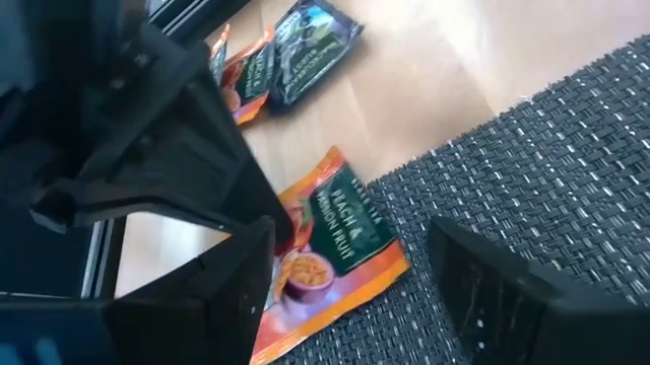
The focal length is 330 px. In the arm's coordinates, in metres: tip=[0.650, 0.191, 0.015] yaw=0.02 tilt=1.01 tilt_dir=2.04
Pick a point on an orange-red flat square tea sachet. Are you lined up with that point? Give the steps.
Orange-red flat square tea sachet: at (325, 248)
Spot straight below the gripper: (369, 246)
Error right in the image ~ -0.018 m
Error up in the image ~ 0.002 m
Image right, in the arm's axes = (cos(yaw), sin(yaw)) = (cos(0.02), sin(0.02)) = (1.000, 0.020)
Image up, in the arm's axes = (-sin(yaw), cos(yaw)) = (-0.020, 1.000)
Move = error right * image right + error up * image up = -0.018 * (1.000, 0.020) + 0.002 * (-0.020, 1.000) = (-0.018, 0.002) m
Goal = tip + move = (0.650, 0.191) + (-0.018, 0.002) = (0.632, 0.193) m
Distance to move = sqrt((-0.018)**2 + 0.002**2) = 0.018 m
Lined up (within 0.02 m)? 0.018 < 0.02, so yes
